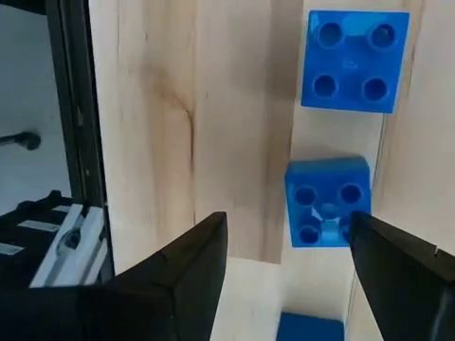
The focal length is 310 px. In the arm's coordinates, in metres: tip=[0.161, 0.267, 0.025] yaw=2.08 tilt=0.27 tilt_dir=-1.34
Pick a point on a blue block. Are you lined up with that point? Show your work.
Blue block: pixel (327, 184)
Where the gripper would land: (296, 214)
Gap right in the picture ≈ 0.010 m
Gap up in the picture ≈ 0.013 m
Picture right, in the arm's axes = (cos(yaw), sin(yaw)) = (cos(2.08), sin(2.08)) = (-0.487, 0.873)
Picture up, in the arm's axes = (-sin(yaw), cos(yaw)) = (-0.873, -0.487)
Move = gap right × picture right + gap up × picture up = 0.010 × (-0.487, 0.873) + 0.013 × (-0.873, -0.487) = (-0.016, 0.002) m
Goal = tip + move = (0.161, 0.267) + (-0.016, 0.002) = (0.145, 0.269) m
Distance to move = √((-0.016)² + 0.002²) = 0.016 m
Lined up (within 0.02 m)? 0.016 < 0.02, so yes
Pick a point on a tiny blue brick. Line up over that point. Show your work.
Tiny blue brick: pixel (354, 43)
Where the gripper would land: (296, 214)
Gap right in the picture ≈ 0.017 m
Gap up in the picture ≈ 0.061 m
Picture right, in the arm's axes = (cos(yaw), sin(yaw)) = (cos(2.08), sin(2.08)) = (-0.487, 0.873)
Picture up, in the arm's axes = (-sin(yaw), cos(yaw)) = (-0.873, -0.487)
Move = gap right × picture right + gap up × picture up = 0.017 × (-0.487, 0.873) + 0.061 × (-0.873, -0.487) = (-0.062, -0.015) m
Goal = tip + move = (0.161, 0.267) + (-0.062, -0.015) = (0.099, 0.252) m
Distance to move = √((-0.062)² + (-0.015)²) = 0.064 m
Lined up already (within 0.02 m)? 0.064 ≥ 0.02, so no
